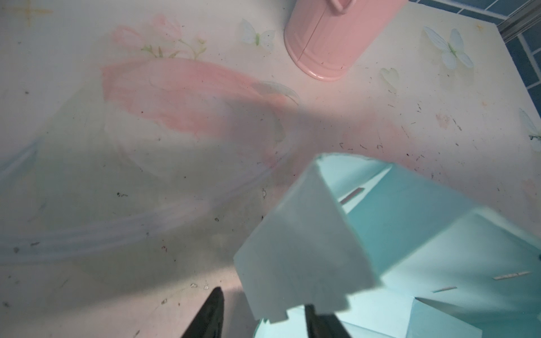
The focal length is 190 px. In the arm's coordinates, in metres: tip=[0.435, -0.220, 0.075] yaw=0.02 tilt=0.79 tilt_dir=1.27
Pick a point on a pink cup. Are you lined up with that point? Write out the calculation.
Pink cup: at (331, 28)
Where the gripper would land, going straight down: (236, 274)
Error right in the image ≈ 0.073 m
Error up in the image ≈ 0.206 m
Image right, in the arm's axes = (cos(yaw), sin(yaw)) = (cos(0.02), sin(0.02)) = (1.000, 0.020)
Image up, in the arm's axes = (-sin(yaw), cos(yaw)) = (-0.020, 1.000)
Move = error right · image right + error up · image up = 0.073 · (1.000, 0.020) + 0.206 · (-0.020, 1.000) = (0.069, 0.207) m
Target = tip + move = (0.435, -0.220) + (0.069, 0.207) = (0.504, -0.013) m
Length of the move = √(0.069² + 0.207²) = 0.218 m
Lined up (within 0.02 m)? 0.218 ≥ 0.02, so no
